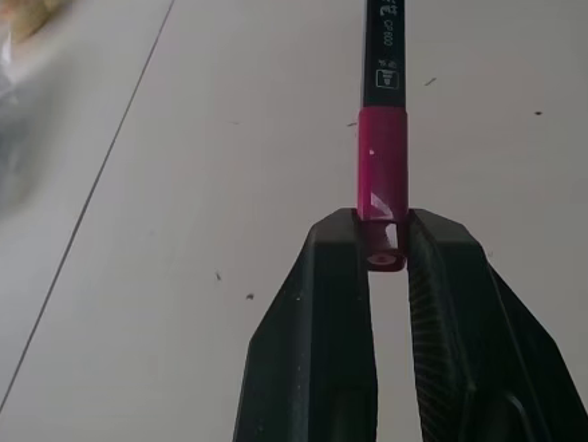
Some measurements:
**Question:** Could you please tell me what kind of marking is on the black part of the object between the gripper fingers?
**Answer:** Small pale printed lettering

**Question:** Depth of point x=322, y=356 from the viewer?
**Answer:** roughly 6.2 centimetres

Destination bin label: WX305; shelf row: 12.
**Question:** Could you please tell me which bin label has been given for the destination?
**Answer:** The destination bin label is WX305.

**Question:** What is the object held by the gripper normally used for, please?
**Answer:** Writing or drawing

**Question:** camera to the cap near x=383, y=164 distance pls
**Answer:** roughly 9.9 centimetres

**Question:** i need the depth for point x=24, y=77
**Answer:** roughly 44.8 centimetres

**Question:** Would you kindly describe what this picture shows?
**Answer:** Two dark gripper fingers hold the magenta end of a black marker above a pale surface with a thin dark line and a few small specks.

